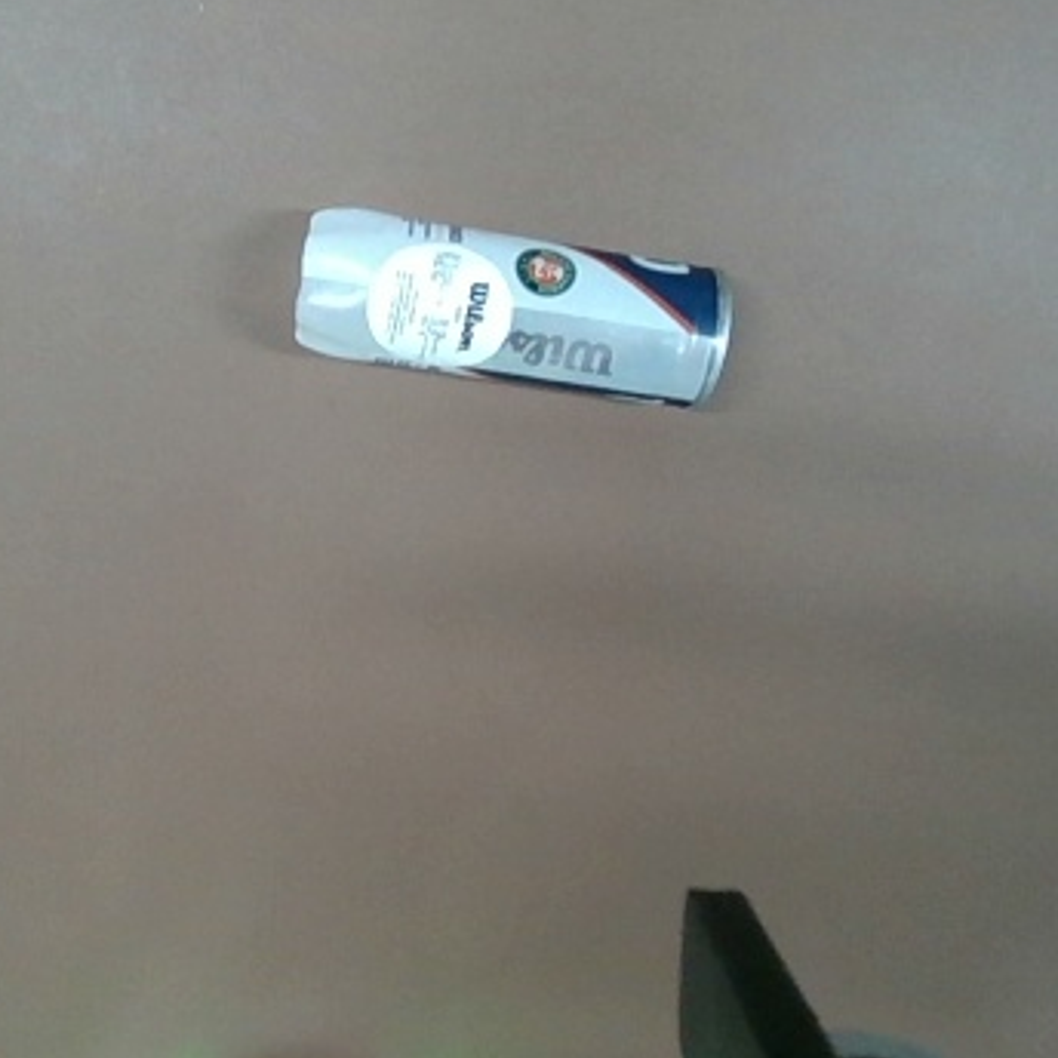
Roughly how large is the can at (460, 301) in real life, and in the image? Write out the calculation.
Real size ≈ 21.2 cm
Edges: (302, 275), (727, 347)
Apparent size = √((727 - 302)² + (347 - 275)²) = 431 px
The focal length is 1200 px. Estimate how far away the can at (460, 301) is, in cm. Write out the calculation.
Depth = focal length × real size / apparent size = 1200 × 21.2 / 431 = 59.0 cm
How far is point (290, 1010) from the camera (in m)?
0.75
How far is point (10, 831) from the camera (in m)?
0.71
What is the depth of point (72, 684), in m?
0.69
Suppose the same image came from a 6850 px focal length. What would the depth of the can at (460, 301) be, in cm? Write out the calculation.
Depth = focal length × real size / apparent size = 6850 × 21.2 / 431 = 336.9 cm
